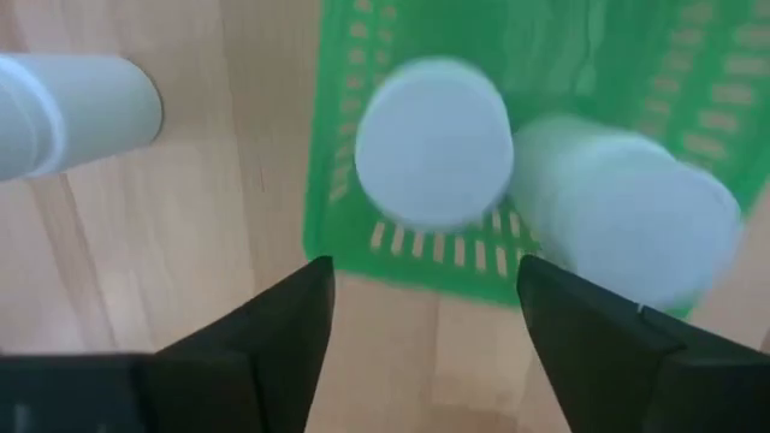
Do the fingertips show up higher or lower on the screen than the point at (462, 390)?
In the shot, the fingertips appear higher than the point at (462, 390).
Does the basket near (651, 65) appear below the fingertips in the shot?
No.
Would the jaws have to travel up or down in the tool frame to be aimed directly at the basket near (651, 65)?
Go up.
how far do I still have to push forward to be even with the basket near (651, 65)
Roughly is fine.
Still 5 centimetres.
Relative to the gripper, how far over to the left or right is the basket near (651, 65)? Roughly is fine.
8 centimetres to the right or so.
